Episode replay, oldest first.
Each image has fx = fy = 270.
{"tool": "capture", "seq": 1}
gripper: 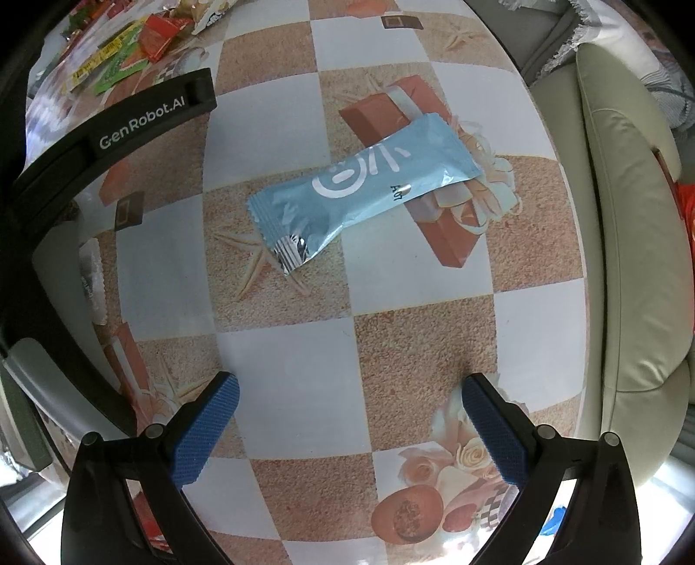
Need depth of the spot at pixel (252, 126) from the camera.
Approx. 0.117 m.
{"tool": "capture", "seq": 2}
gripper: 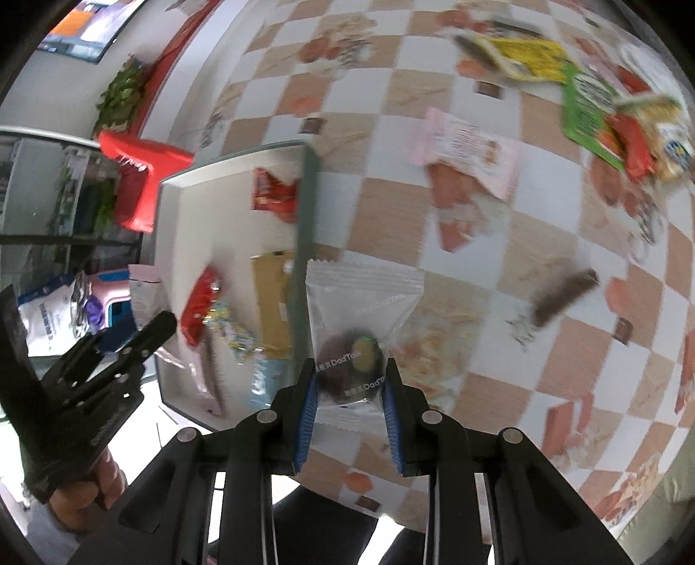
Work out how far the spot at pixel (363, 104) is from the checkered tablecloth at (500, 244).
Approx. 0.179 m.
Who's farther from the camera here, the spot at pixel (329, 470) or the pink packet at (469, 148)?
The spot at pixel (329, 470).
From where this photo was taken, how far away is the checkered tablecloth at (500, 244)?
Approx. 0.181 m.
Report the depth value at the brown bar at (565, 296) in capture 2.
Approx. 0.163 m.
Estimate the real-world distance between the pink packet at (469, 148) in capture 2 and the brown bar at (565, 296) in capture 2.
Approx. 0.137 m.
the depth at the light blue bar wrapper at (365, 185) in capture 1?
Approx. 0.109 m.
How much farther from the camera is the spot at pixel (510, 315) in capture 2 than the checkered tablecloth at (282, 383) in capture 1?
0.060 m.
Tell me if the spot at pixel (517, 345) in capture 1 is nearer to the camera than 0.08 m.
No.
